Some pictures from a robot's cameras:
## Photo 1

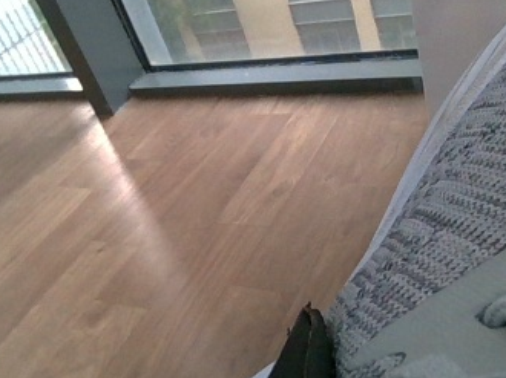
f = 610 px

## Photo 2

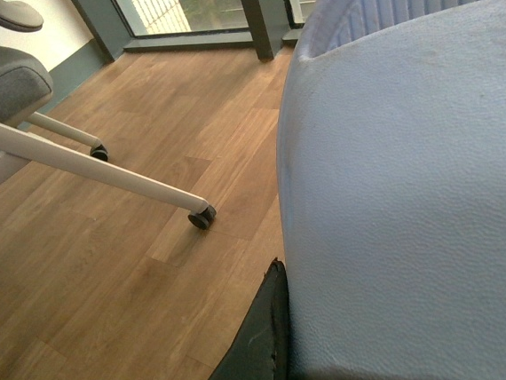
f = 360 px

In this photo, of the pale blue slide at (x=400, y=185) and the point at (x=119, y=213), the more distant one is the point at (x=119, y=213).
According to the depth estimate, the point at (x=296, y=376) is 6.8 centimeters from the camera.
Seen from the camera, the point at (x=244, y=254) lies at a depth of 68.0 centimeters.
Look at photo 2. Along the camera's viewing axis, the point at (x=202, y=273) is 68.3 centimeters out.
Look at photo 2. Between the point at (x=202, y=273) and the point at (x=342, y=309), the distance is 64.4 centimeters.
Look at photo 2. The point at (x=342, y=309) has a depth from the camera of 6.5 centimeters.
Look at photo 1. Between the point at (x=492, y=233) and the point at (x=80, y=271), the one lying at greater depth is the point at (x=80, y=271).
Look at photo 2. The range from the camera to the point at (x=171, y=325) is 62.6 centimeters.
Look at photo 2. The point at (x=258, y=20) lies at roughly 100.9 centimeters from the camera.
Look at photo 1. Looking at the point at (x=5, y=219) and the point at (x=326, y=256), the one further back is the point at (x=5, y=219).
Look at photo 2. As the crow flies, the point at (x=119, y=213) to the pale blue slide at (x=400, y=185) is 92.0 centimeters.
